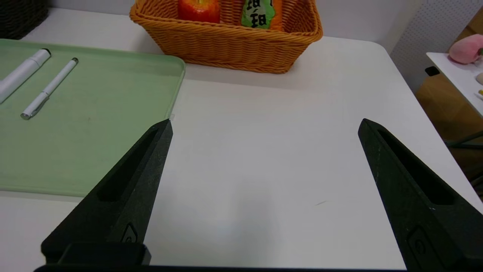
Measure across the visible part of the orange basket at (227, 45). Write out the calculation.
True size ~ 26.4 cm
Edges: (151, 36), (321, 36)
Size in pixels = 321 - 151 = 170 px
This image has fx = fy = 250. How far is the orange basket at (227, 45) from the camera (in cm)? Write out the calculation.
Depth = focal length * true size / size in pixels = 250 * 26.4 / 170 = 38.8 cm
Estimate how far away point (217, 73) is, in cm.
42.3
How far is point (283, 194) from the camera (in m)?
0.280
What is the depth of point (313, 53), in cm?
49.8
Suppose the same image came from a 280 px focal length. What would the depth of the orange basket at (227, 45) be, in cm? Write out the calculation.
Depth = focal length * true size / size in pixels = 280 * 26.4 / 170 = 43.5 cm
